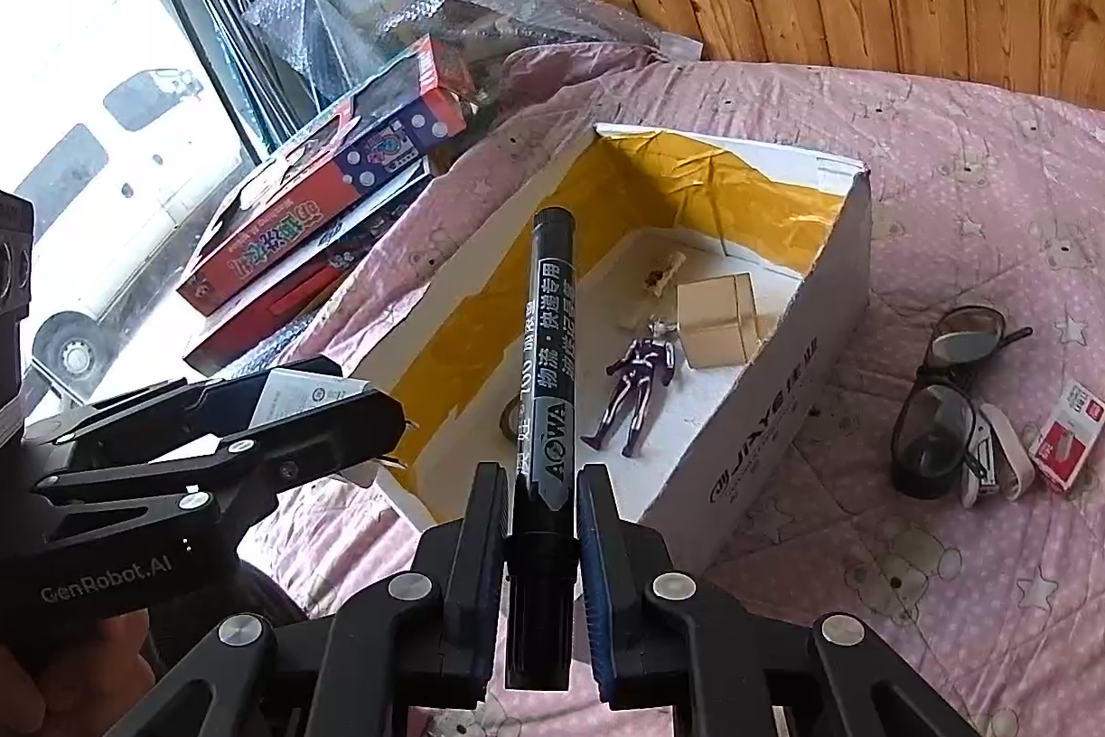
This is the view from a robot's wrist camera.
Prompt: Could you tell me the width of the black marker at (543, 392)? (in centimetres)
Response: 1.3 centimetres.

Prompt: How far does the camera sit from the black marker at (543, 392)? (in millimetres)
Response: 133 millimetres.

